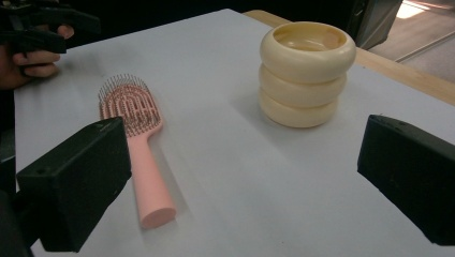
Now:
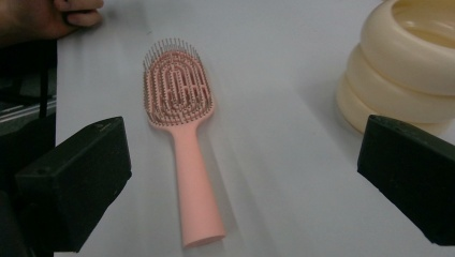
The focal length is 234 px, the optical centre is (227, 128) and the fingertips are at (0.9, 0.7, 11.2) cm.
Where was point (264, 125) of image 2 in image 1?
[205, 131]
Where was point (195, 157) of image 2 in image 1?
[147, 157]
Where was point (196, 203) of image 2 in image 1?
[148, 188]
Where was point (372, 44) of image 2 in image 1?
[267, 58]
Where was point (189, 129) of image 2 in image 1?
[141, 138]
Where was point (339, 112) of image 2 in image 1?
[263, 114]
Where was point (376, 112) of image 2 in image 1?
[295, 107]
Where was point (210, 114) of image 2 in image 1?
[159, 127]
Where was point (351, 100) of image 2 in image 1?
[269, 102]
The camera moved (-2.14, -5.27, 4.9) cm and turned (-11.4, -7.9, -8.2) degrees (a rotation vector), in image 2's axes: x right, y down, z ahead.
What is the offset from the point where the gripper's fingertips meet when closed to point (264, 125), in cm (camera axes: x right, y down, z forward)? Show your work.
In image 1: (205, 131)
Lens distortion: small
With the camera's turn undone = (205, 131) rotated by (11.4, 7.9, 8.2) degrees = (240, 83)
Shift in y = 83 − 125 = -42 px
Pixels from centre = 83 − 128 = -45 px
Depth = (focal length × move down − pixels from centre × move ahead) / shift = (234 × (-5.27) − (-45) × 4.9) / (-42) = (-1233.18 − (-220.5)) / (-42) = -1012.68 / (-42) = 24.1 cm
Right of the camera = (x − centre x) × depth / focal length = (264 − 227) × 24.1 / 234 = 3.8 cm
Down from the camera = (y − centre y) × depth / focal length = (125 − 128) × 24.1 / 234 = -0.3 cm
From the fingertips = (right, down, depth) − fingertips = (3.8, -0.3, 24.1) − (0.9, 0.7, 11.2) = (2.9, -1.0, 12.9) cm
Is that point where the fingertips would close? no
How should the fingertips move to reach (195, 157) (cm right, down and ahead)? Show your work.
In image 1: (147, 157)
Lens distortion: small
With the camera's turn undone = (147, 157) rotated by (11.4, 7.9, 8.2) degrees = (182, 101)
Shift in y = 101 − 157 = -56 px
Pixels from centre = 101 − 128 = -27 px
Depth = (focal length × move down − pixels from centre × move ahead) / shift = (234 × (-5.27) − (-27) × 4.9) / (-56) = (-1233.18 − (-132.3)) / (-56) = -1100.88 / (-56) = 19.7 cm
Right of the camera = (x − centre x) × depth / focal length = (195 − 227) × 19.7 / 234 = -2.7 cm
Down from the camera = (y − centre y) × depth / focal length = (157 − 128) × 19.7 / 234 = 2.4 cm
From the fingertips = (right, down, depth) − fingertips = (-2.7, 2.4, 19.7) − (0.9, 0.7, 11.2) = (-3.6, 1.7, 8.5) cm
Is that point where the fingertips would close? no
